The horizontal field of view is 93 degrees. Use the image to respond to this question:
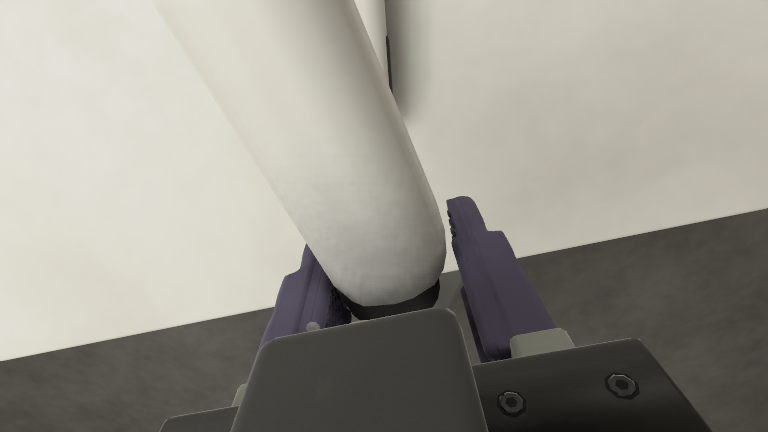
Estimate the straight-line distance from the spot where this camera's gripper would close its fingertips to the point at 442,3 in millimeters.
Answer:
276

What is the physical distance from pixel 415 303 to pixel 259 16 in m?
0.089

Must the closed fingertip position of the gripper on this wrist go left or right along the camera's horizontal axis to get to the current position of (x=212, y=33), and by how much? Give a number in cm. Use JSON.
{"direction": "left", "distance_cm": 3.9}

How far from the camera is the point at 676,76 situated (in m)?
0.370

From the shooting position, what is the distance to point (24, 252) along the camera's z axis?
0.465 meters

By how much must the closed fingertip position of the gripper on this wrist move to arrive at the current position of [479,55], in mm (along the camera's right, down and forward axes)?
(88, -166, 201)

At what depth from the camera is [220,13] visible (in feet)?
0.233

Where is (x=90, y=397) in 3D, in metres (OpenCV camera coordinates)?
(-1.407, 0.870, 1.766)

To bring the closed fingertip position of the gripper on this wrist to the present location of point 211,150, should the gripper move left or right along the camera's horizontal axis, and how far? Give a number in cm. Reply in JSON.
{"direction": "left", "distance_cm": 19.4}

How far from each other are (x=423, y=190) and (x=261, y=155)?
4.4cm

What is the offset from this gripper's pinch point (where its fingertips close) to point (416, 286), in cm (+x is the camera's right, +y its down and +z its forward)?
(0.5, 1.1, -5.0)

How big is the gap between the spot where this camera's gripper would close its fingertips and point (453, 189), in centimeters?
28.5

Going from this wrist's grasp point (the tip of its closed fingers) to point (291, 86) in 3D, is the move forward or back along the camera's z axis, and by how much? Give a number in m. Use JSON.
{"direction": "back", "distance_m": 0.080}

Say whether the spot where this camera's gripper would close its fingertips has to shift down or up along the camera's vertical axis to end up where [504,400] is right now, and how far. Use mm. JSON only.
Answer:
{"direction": "down", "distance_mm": 21}

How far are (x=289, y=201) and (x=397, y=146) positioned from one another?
0.031 metres

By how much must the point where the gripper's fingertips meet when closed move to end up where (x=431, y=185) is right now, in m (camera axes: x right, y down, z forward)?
(0.050, -0.045, 0.268)

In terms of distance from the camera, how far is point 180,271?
1.584ft

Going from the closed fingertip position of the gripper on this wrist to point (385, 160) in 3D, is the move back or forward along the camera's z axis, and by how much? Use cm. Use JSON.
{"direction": "back", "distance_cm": 6.7}

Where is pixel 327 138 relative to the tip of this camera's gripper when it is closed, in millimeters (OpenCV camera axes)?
(-18, -28, -74)

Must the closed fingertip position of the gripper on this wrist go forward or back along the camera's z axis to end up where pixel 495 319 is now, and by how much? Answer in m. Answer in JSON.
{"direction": "back", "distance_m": 0.067}
